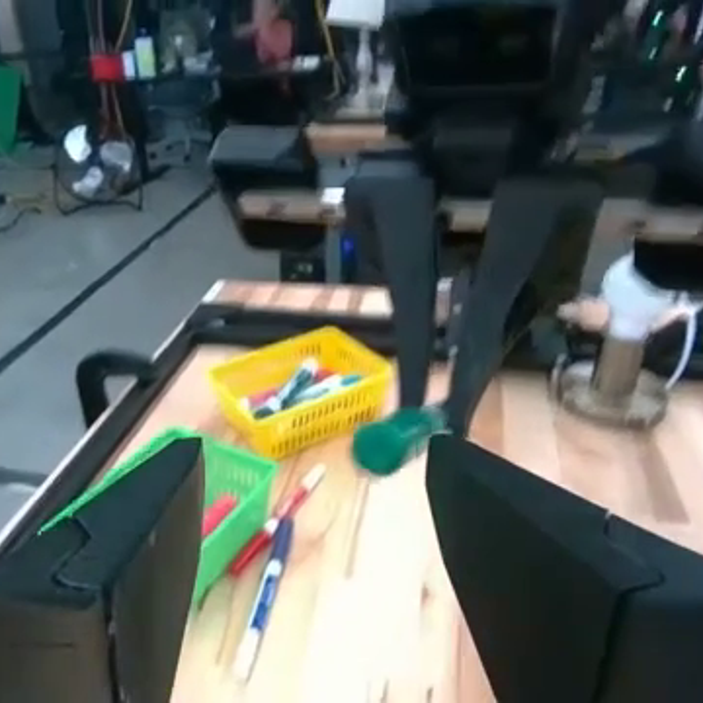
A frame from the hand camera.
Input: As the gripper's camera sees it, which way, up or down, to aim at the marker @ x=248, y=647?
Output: down
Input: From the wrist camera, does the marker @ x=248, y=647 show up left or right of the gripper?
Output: left
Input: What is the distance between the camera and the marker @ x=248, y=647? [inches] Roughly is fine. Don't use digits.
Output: sixteen inches
